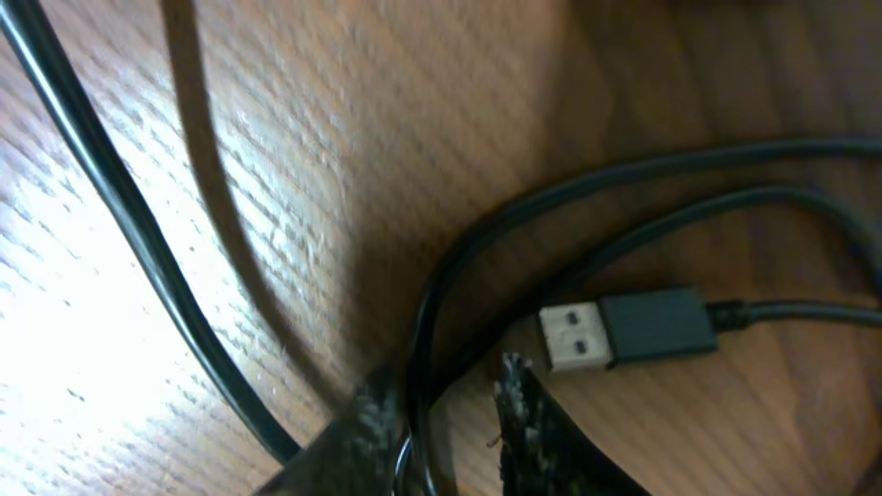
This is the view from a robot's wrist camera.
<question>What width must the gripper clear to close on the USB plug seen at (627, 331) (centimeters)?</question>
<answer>Approximately 1.4 cm.</answer>
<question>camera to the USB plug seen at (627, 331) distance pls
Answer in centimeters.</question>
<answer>Approximately 9.7 cm.</answer>
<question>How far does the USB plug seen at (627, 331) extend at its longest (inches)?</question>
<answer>Approximately 1.5 in.</answer>
